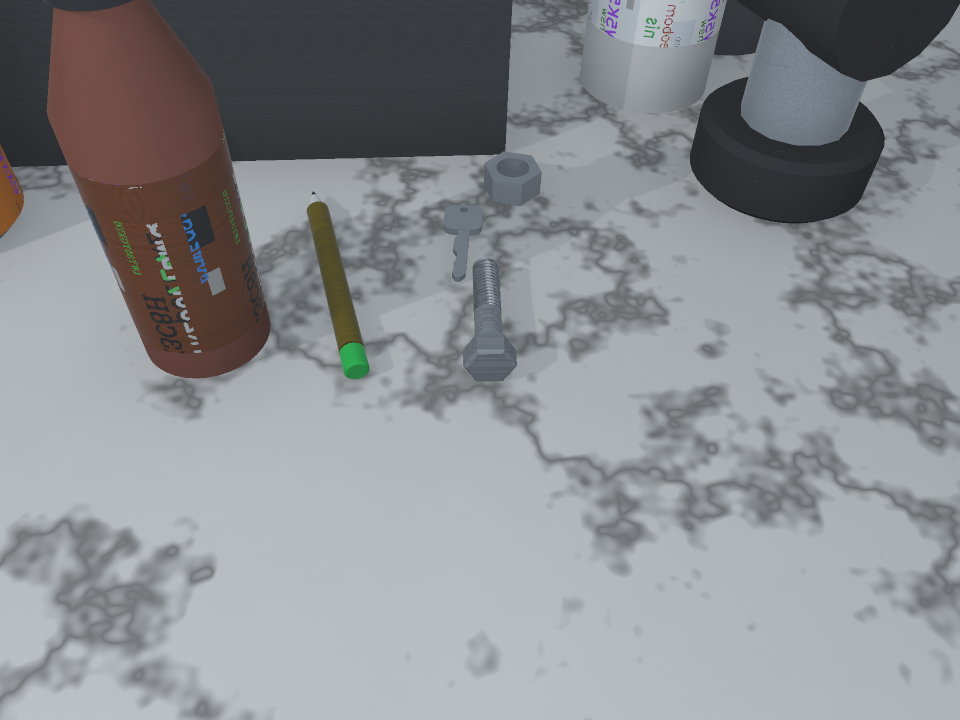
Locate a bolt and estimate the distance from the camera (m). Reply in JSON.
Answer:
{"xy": [489, 338], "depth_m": 0.324}

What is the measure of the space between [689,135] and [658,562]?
0.887 ft

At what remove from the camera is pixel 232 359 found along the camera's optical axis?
1.088ft

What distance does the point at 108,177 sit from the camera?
260 millimetres

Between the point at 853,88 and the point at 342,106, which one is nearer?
the point at 853,88

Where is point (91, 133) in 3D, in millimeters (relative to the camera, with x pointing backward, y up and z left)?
(-249, 69, 119)

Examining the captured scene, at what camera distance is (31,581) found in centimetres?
27.2

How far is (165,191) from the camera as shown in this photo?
0.877 feet

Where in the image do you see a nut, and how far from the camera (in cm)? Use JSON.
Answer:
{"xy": [515, 186], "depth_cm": 40.4}

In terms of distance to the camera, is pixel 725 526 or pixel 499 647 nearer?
pixel 499 647

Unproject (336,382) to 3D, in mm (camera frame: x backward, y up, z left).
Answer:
(-332, -9, 58)

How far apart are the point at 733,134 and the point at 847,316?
0.104 m

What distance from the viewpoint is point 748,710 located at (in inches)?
9.75

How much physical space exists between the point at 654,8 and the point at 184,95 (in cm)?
27.2

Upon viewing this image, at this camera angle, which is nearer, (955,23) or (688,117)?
(688,117)

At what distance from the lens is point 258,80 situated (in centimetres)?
40.1

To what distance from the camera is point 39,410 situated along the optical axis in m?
0.320

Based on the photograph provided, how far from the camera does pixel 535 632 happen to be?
0.863 ft

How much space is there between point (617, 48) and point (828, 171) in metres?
0.140
